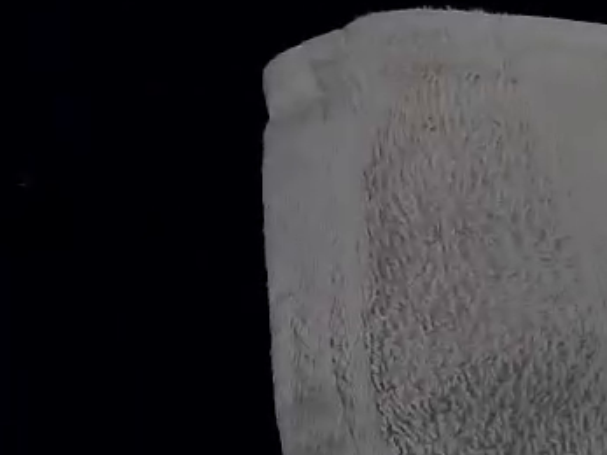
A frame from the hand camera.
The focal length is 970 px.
Looking at this photo, what's the depth of the spot at pixel x=579, y=436 in centimeters? Just the number.
16.5
Straight-line distance, the spot at pixel x=411, y=42 to the spot at pixel x=476, y=275 in centimeters? Just the number.
5.2
What distance is the spot at pixel x=476, y=275 from the camera at in centimeters? Just the number.
17.7
So how far away from us is the spot at pixel x=467, y=279 in this picture in centimeters? Just the number.
17.7
What is the distance between the camera and the spot at pixel x=275, y=202 in centimeters? Just the number.
18.0
depth of the spot at pixel x=450, y=112
(Unit: centimeters) Just the number.
19.1
Report the depth value at the spot at pixel x=511, y=95. (Unit: centimeters) Just the number.
19.3
I need the actual distance from the spot at pixel x=275, y=202 to the spot at pixel x=511, y=95, not the on-screen one. (Unit: centimeters) Just the number.
5.5
